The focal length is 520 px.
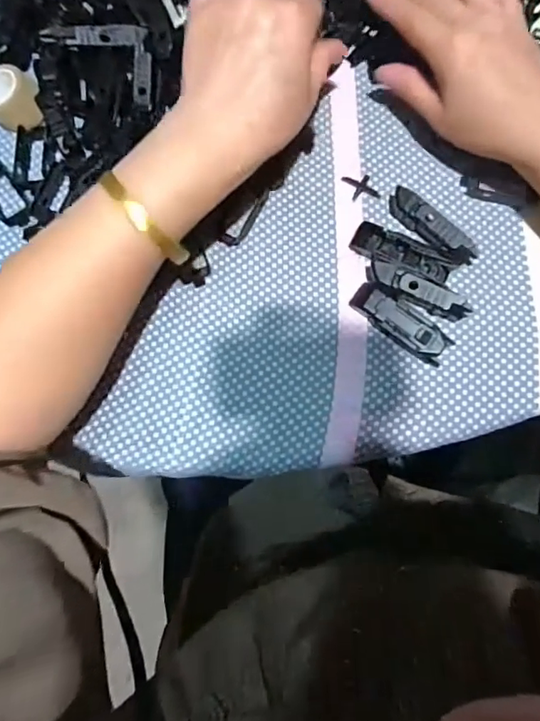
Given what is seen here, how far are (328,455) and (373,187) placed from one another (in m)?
0.176

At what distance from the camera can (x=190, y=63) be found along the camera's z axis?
0.260 meters

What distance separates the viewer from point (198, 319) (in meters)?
0.344

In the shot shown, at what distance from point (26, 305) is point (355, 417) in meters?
0.188

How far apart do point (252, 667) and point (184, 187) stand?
9.18 inches

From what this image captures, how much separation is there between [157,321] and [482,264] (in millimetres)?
213

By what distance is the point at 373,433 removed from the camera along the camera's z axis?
12.50 inches

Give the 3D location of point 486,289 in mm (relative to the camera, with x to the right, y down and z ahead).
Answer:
(139, -46, 316)

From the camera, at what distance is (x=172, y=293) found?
347 millimetres

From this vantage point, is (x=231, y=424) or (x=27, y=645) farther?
(x=231, y=424)

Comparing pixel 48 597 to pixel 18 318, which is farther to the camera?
pixel 18 318

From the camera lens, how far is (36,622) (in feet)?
0.707

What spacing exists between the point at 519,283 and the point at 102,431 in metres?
0.278

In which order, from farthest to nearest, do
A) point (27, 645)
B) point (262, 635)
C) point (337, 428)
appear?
point (337, 428) → point (262, 635) → point (27, 645)

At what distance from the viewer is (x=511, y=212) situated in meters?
0.318

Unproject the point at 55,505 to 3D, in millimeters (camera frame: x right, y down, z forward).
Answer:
(-95, 63, 261)

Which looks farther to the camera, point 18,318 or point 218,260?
point 218,260

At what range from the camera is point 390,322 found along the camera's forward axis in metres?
0.310

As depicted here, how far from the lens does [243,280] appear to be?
1.127 ft

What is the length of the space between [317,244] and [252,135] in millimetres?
96

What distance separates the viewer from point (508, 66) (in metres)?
0.262

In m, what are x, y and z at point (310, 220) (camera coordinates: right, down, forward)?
(0.028, -0.095, 0.341)

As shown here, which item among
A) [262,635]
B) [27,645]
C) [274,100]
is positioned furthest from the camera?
[262,635]
